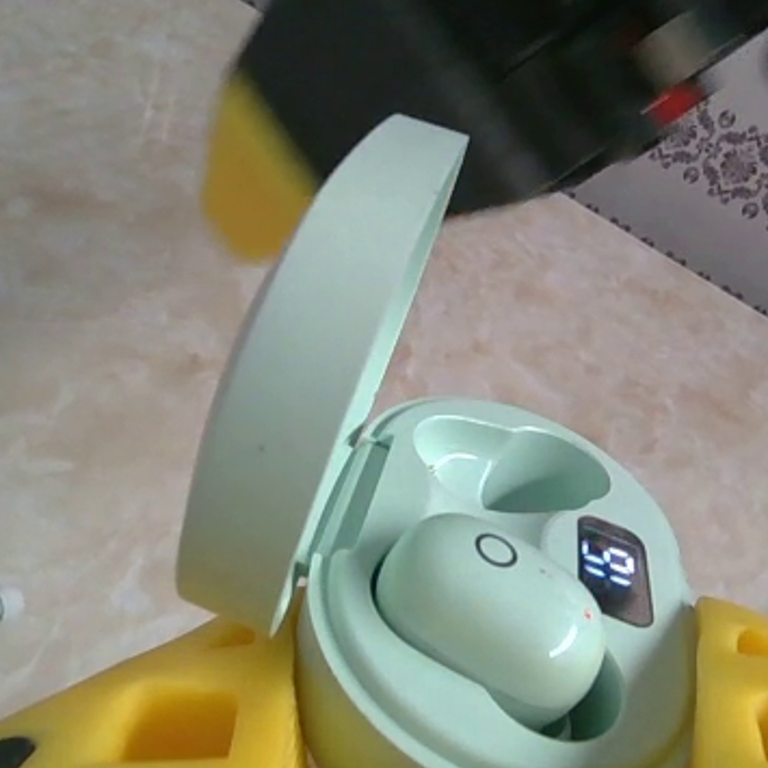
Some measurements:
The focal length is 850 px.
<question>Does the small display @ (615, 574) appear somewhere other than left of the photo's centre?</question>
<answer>Yes.</answer>
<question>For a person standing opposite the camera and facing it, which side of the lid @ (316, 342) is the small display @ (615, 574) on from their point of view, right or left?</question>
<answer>Left.</answer>
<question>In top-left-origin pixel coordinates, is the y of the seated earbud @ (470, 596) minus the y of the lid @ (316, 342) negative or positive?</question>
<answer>Positive.</answer>
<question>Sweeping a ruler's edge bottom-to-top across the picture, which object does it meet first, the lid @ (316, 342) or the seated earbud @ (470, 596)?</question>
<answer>The seated earbud.</answer>
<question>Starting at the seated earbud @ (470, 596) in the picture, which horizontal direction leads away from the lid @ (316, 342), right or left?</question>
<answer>Right.</answer>
